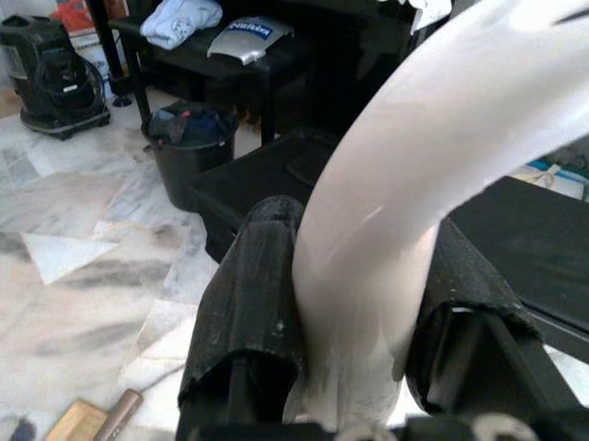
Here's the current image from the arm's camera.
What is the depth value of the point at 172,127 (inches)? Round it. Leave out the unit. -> 42
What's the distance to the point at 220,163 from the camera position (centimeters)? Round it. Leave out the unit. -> 109
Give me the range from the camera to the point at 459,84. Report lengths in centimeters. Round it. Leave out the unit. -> 7
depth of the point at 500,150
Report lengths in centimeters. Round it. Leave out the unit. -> 7
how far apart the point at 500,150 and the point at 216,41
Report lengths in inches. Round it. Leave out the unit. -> 44
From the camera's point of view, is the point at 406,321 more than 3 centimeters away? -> yes
